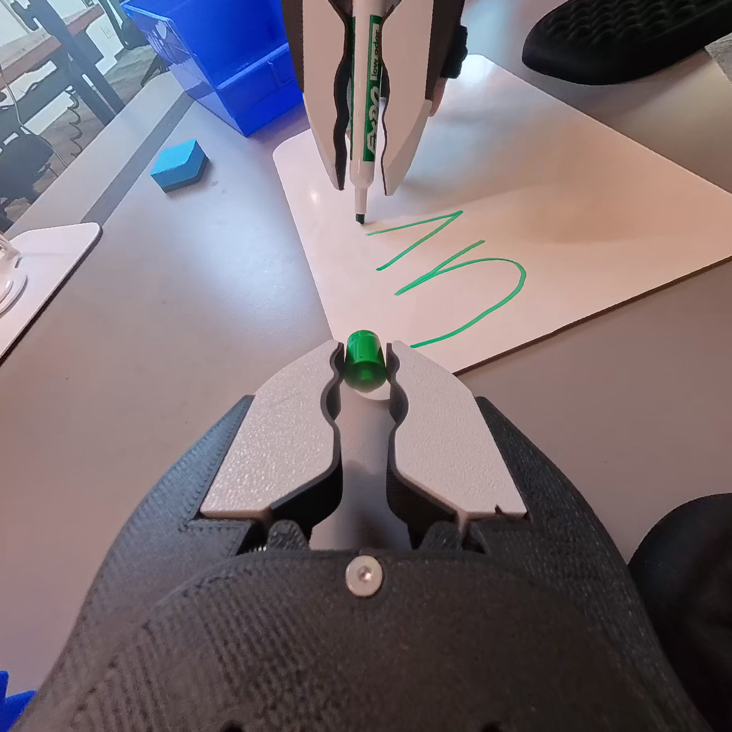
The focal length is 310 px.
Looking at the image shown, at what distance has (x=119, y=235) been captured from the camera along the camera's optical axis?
327mm

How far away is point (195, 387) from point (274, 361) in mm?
57

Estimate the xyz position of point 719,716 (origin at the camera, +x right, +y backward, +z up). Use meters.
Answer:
(0.093, -0.080, -0.092)

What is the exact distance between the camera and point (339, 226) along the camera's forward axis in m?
0.240

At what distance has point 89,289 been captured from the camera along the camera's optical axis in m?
0.291

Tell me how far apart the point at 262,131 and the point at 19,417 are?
0.364 m

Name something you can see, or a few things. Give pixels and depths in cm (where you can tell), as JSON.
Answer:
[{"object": "grey table", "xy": [166, 317], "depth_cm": 24.3}, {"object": "blue eraser", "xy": [178, 166], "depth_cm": 32.5}, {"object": "green cap", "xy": [364, 358], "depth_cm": 12.3}, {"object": "blue bin", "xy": [237, 71]}]

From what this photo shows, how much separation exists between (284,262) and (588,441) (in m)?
0.221

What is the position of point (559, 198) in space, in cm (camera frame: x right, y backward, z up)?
(12.4, -19.7, 10.7)

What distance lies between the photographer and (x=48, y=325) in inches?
11.02

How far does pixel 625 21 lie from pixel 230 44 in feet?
1.760

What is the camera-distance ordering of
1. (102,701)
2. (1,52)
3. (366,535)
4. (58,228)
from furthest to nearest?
(1,52), (58,228), (366,535), (102,701)

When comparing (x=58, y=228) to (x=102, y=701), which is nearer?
(x=102, y=701)

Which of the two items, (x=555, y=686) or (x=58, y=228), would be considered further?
(x=58, y=228)

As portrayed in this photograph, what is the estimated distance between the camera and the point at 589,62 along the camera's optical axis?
23.7 centimetres

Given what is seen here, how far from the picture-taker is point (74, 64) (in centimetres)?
140.8

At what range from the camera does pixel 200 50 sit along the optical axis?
0.467 m

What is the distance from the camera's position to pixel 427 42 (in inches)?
6.33
